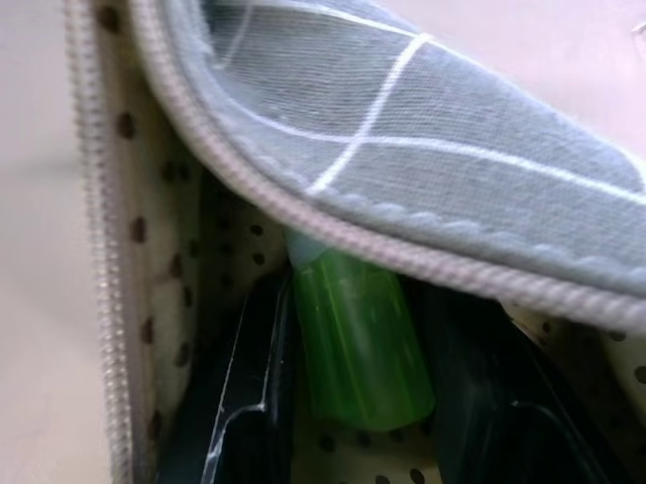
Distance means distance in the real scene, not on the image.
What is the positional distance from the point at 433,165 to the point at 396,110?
0.044ft

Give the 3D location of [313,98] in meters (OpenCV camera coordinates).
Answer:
(-0.001, -0.025, 0.070)

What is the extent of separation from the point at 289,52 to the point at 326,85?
1.1 cm

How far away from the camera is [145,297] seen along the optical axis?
61mm

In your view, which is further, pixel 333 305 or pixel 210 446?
pixel 333 305

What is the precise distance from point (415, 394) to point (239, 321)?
0.120 ft

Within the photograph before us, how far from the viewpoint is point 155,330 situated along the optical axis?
0.064 metres

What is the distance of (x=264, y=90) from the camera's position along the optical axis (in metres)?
0.070

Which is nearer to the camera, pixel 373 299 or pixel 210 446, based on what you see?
pixel 210 446

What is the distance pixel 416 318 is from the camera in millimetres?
82

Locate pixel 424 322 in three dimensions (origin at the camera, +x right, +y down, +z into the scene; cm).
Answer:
(2.1, 1.6, 7.9)

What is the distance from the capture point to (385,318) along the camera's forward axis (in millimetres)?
78

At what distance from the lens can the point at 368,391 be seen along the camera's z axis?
0.251 ft

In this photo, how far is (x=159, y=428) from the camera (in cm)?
6.3

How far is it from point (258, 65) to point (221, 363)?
52 mm

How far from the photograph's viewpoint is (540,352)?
0.205 ft

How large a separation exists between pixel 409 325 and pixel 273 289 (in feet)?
0.092

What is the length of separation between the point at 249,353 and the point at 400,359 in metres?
0.031

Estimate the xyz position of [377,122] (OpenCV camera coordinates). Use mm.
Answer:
(10, -20, 66)

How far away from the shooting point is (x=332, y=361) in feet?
0.258

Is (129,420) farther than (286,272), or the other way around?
(286,272)
